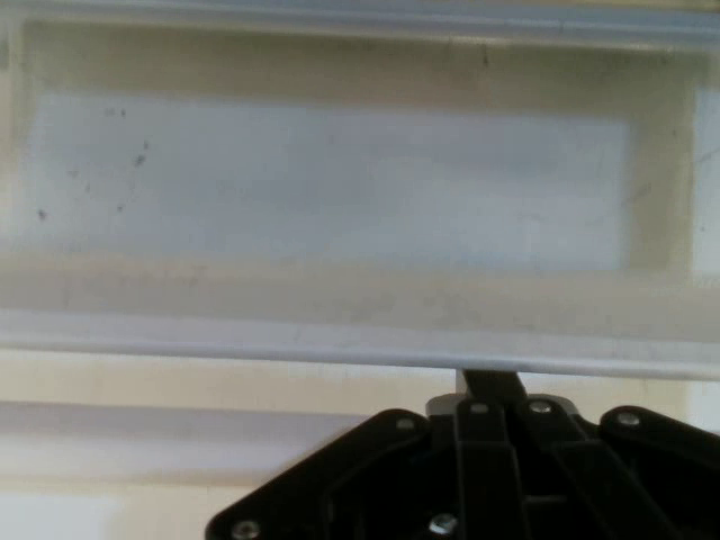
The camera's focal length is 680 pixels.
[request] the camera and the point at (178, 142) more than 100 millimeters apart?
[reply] yep
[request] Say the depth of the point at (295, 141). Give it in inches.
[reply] It's 14 inches away.
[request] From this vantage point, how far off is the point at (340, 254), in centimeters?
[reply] Depth: 36 centimeters.
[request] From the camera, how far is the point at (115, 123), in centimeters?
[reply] Its depth is about 36 centimeters.
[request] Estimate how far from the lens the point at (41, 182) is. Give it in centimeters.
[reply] 36 centimeters from the camera.
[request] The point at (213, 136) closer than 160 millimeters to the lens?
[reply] nope
